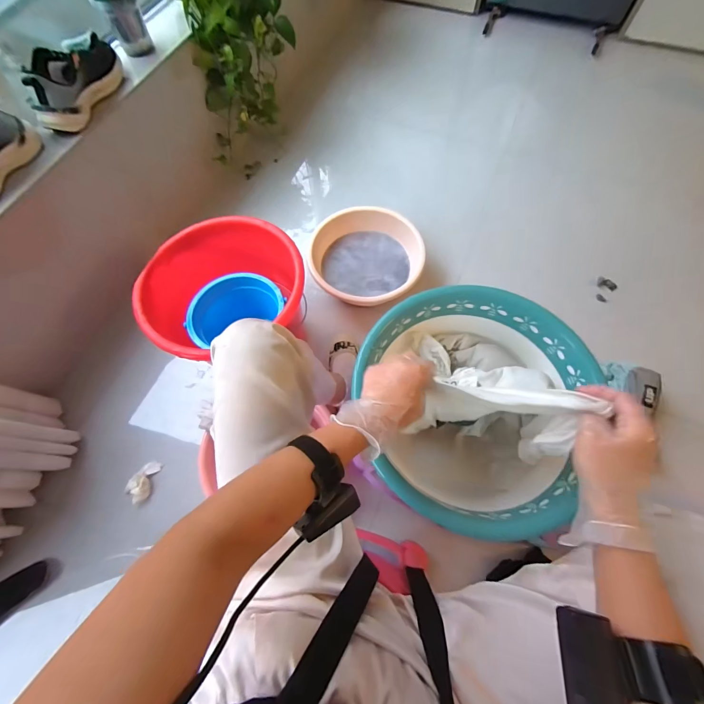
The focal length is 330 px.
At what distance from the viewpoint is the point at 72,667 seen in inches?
6.18

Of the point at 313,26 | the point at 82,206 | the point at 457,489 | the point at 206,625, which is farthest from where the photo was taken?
the point at 313,26

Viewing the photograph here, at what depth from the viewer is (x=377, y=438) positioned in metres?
0.36

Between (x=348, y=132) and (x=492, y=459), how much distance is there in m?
2.02

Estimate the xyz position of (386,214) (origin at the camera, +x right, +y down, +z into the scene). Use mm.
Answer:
(105, -412, 999)

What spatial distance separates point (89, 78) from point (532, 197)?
1.77 metres

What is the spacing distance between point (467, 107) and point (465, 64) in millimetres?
183

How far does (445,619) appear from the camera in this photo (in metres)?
0.42

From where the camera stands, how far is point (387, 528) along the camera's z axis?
2.533 feet

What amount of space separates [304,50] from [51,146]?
1396mm

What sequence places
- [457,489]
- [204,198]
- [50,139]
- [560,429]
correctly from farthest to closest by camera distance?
[204,198]
[50,139]
[457,489]
[560,429]

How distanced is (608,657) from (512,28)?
224.0 cm

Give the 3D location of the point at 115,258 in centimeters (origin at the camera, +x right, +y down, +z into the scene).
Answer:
(-73.1, -28.9, 103.3)

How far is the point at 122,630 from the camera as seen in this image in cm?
17.5

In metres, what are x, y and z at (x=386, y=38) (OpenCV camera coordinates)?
(0.174, -1.559, 1.662)

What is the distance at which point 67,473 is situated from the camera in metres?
0.81

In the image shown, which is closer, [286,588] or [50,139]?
[286,588]

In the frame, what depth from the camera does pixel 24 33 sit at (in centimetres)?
83.6

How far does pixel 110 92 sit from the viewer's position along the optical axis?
855 millimetres

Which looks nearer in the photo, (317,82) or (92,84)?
(92,84)

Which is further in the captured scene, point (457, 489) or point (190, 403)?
point (190, 403)

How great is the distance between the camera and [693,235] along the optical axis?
1123 millimetres

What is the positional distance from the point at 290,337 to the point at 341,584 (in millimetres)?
325
